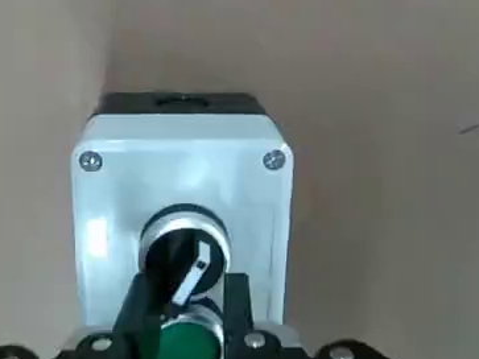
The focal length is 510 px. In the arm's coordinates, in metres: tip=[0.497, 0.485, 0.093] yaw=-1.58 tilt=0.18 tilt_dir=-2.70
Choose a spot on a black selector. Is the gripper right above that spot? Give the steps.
Black selector: at (186, 260)
Spot straight below the gripper: (196, 291)
Gap right in the picture ~ -0.003 m
Gap up in the picture ~ 0.012 m
Picture right, in the arm's axes = (cos(yaw), sin(yaw)) = (cos(-1.58), sin(-1.58)) = (-0.009, -1.000)
Picture up, in the arm's axes = (-sin(yaw), cos(yaw)) = (1.000, -0.009)
Move = gap right * picture right + gap up * picture up = -0.003 * (-0.009, -1.000) + 0.012 * (1.000, -0.009) = (0.012, 0.003) m
Target = tip + move = (0.497, 0.485) + (0.012, 0.003) = (0.509, 0.488) m
Distance to move = sqrt(0.012**2 + 0.003**2) = 0.012 m
Lined up (within 0.02 m)? 0.012 < 0.02, so yes
